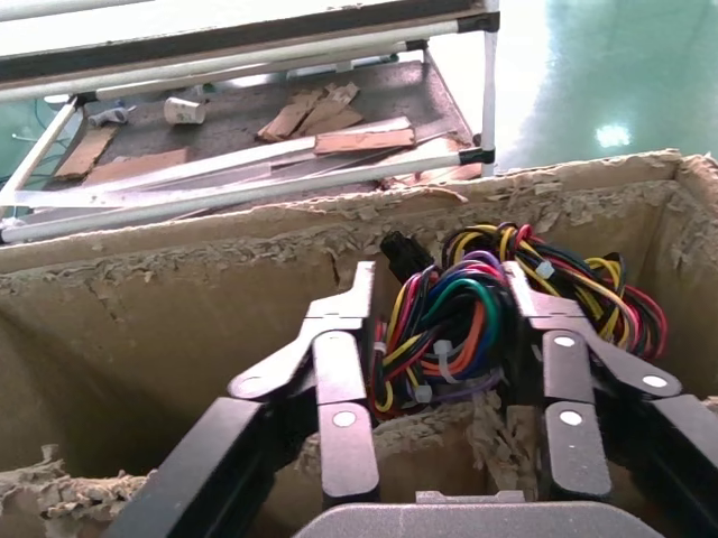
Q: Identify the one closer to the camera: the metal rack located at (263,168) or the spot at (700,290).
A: The spot at (700,290) is closer.
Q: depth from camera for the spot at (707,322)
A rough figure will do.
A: 0.17 m, roughly.
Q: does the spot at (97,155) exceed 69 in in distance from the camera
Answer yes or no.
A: no
